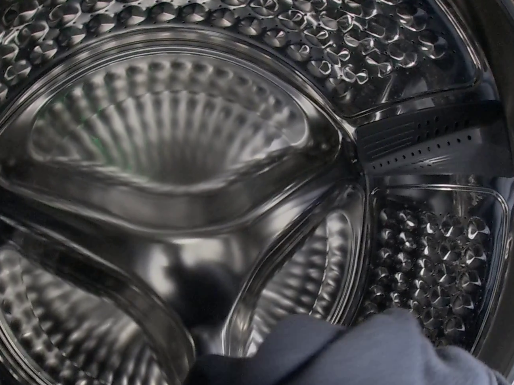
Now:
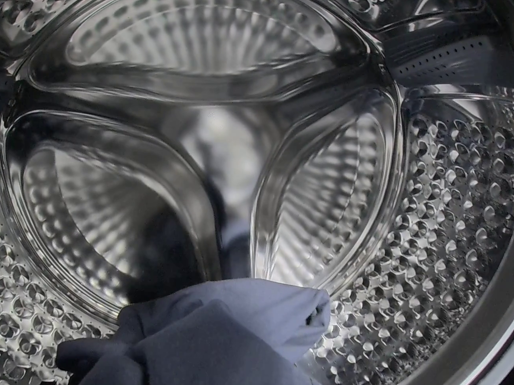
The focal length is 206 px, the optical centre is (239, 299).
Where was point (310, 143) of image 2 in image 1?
[280, 265]
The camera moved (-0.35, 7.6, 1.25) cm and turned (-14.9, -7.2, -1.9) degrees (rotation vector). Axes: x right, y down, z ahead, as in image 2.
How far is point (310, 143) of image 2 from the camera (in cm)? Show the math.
Match in image 1: (280, 265)
Lens distortion: too large to triangulate
Depth ≈ 17.6 cm
